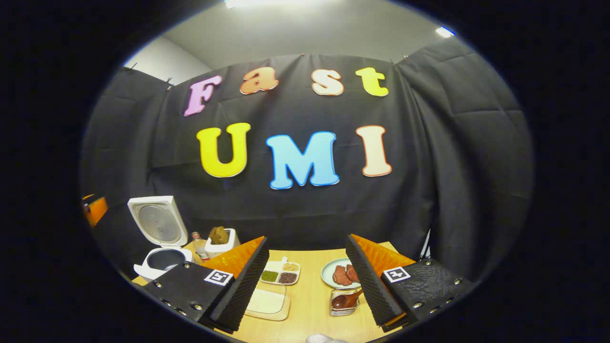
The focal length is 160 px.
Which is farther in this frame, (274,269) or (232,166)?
(232,166)

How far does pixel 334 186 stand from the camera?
0.740 m

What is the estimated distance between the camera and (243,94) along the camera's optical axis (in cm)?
72.4

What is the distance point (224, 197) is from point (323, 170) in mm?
542

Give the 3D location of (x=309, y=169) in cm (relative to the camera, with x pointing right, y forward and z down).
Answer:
(1.6, 74.5, -2.8)

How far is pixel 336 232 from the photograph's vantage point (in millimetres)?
738

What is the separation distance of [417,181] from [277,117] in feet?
2.767

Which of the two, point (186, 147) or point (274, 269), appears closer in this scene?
point (274, 269)

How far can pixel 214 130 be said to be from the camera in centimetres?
70.8

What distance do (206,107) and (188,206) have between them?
696 mm

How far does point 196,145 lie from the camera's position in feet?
2.339

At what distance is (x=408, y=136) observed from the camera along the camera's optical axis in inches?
28.73

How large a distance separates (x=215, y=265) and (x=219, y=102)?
96.4 cm

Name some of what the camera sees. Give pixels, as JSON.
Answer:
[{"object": "cooker", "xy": [160, 238]}, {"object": "wooden table", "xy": [311, 297]}]

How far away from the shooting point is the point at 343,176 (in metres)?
0.740

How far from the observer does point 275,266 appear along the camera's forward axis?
0.519 m

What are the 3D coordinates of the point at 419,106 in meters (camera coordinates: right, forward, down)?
(0.720, 0.685, -0.489)

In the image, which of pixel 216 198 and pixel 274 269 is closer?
pixel 274 269
